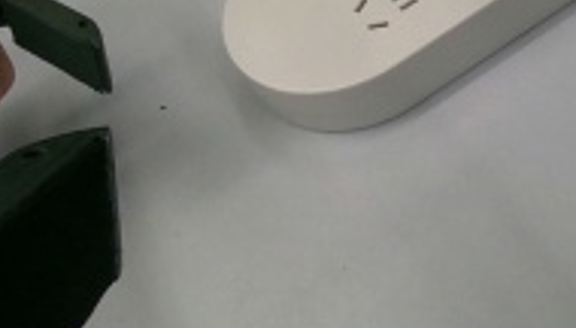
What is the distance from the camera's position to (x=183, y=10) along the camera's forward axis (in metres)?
0.34

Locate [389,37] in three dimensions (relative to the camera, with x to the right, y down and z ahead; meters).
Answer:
(0.038, -0.047, 0.240)

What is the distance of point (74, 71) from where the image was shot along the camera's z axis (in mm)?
220

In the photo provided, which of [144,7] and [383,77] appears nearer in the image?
[383,77]

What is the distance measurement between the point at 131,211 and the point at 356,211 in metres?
0.10

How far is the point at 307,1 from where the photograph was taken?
26.3cm

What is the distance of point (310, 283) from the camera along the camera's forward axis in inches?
9.48

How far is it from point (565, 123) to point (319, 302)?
0.11 metres

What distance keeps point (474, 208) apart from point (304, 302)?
0.224ft

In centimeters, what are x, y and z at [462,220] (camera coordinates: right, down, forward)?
(6.1, 2.0, 22.9)

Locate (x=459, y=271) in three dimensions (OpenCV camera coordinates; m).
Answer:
(0.058, 0.036, 0.222)

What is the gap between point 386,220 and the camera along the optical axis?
0.24m

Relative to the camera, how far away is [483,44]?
0.803 feet

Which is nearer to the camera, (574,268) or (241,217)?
(574,268)

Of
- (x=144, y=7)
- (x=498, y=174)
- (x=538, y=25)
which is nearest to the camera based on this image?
(x=498, y=174)

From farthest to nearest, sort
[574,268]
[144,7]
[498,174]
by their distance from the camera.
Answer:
[144,7] > [498,174] > [574,268]

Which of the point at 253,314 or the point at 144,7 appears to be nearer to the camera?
the point at 253,314

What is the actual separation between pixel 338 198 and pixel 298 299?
40 mm

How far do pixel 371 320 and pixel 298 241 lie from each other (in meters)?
0.04

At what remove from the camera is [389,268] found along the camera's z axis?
0.760 ft

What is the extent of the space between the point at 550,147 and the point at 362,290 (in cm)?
8.4

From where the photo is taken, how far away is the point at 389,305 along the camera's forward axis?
0.23 metres

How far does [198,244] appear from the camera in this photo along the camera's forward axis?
267mm
